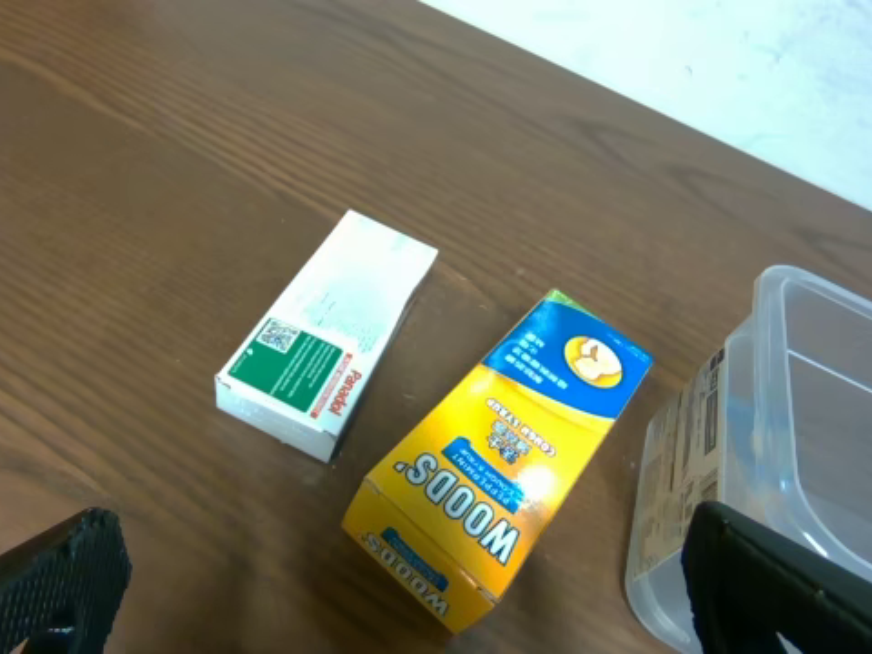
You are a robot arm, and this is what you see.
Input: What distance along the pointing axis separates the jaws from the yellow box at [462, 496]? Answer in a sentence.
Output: Projected onto the approach axis, the distance from the fingertips to the yellow box at [462, 496] comes to 82 mm.
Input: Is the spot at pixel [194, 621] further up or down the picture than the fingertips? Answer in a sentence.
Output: The spot at pixel [194, 621] is further down in the picture.
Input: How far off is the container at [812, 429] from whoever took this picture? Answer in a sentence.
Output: In camera coordinates, the container at [812, 429] has a depth of 240 mm.
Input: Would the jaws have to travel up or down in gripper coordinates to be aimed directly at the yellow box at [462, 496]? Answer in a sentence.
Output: To aim directly at the yellow box at [462, 496], the end effector must shift, in its own frame, down.
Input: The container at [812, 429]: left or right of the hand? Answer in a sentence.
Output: To center on the container at [812, 429], the arm must translate right.
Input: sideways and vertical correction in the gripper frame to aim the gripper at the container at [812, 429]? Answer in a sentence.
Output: The alignment correction needed for the container at [812, 429] in gripper coordinates is 174 mm right and 71 mm down.
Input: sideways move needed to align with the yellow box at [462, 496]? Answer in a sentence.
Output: The left-right offset of the yellow box at [462, 496] with respect to the end effector is 24 mm right.
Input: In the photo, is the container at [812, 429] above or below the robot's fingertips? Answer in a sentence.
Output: The container at [812, 429] appears above the robot's fingertips in the photo.
